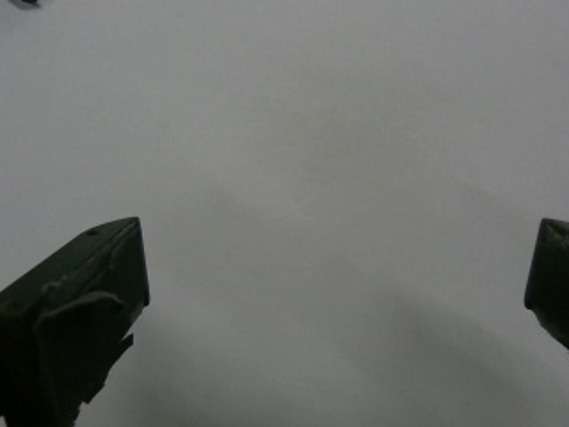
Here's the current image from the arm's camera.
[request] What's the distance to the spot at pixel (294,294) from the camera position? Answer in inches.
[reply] 5.6 in.
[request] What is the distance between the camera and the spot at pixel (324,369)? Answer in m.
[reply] 0.132 m.
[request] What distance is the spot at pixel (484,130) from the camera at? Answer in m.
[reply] 0.157 m.
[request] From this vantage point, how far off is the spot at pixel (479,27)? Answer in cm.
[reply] 17.8 cm.
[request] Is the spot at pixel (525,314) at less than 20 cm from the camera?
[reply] Yes.
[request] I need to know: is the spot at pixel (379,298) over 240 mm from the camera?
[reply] No.
